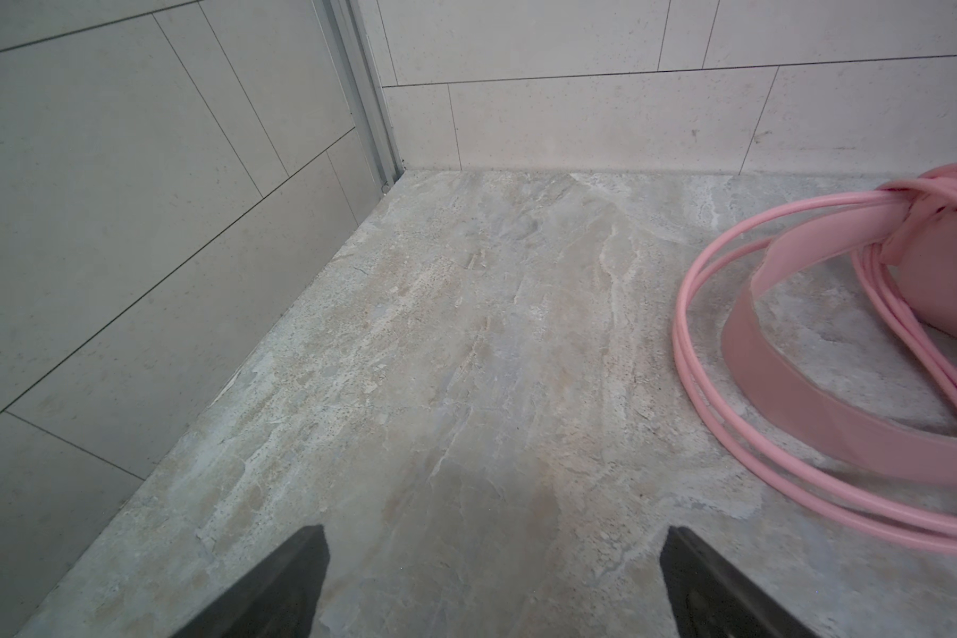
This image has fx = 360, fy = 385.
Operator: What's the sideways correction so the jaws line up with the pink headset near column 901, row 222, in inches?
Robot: 9.2 inches right
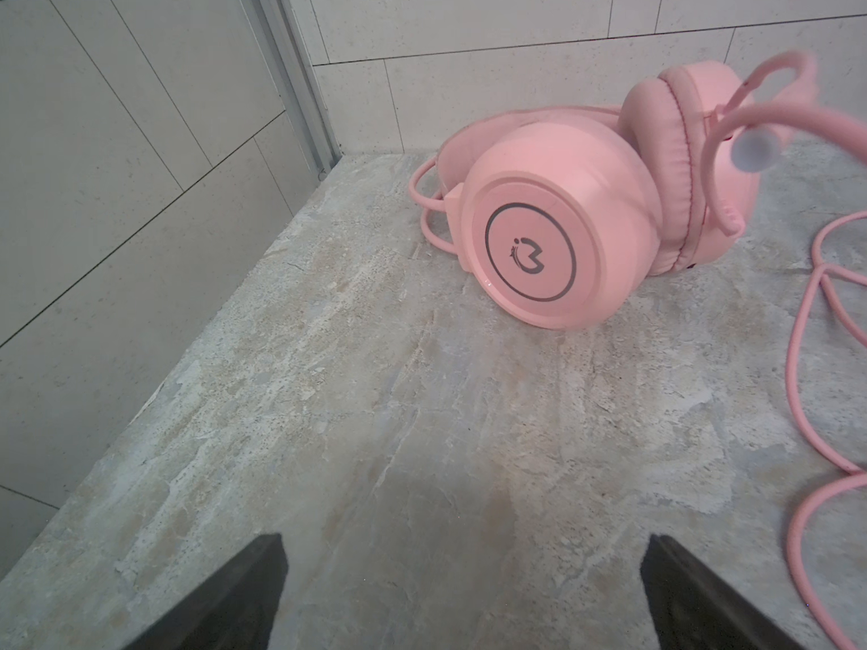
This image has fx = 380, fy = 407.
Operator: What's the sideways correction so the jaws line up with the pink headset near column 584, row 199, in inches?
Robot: 2.0 inches right
